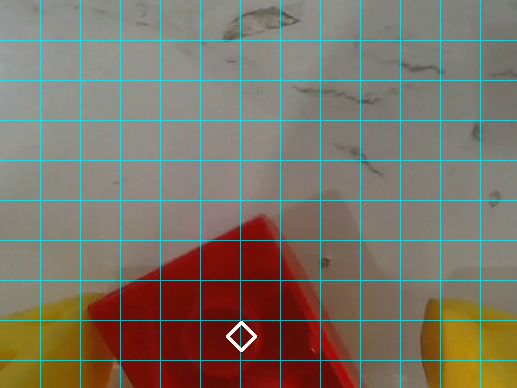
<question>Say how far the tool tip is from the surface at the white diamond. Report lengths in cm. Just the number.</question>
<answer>1.0</answer>
